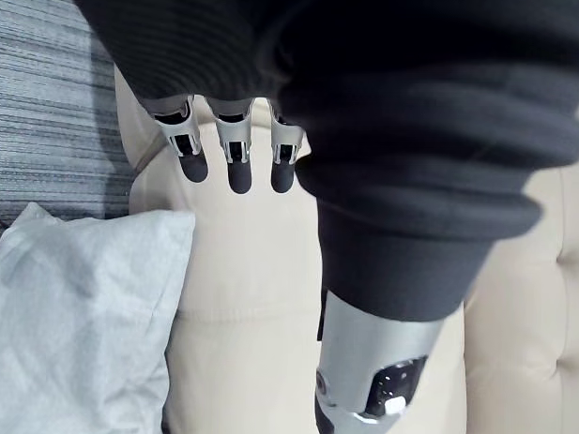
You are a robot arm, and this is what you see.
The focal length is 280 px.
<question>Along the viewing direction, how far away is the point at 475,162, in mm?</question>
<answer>Somewhere near 47 mm.</answer>
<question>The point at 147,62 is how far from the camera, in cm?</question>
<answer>It's about 7.3 cm away.</answer>
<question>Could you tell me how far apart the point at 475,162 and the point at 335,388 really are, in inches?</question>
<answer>About 2.1 in apart.</answer>
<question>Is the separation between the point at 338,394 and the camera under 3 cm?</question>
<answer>no</answer>
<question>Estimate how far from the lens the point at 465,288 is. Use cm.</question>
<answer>I'd say 6.0 cm.</answer>
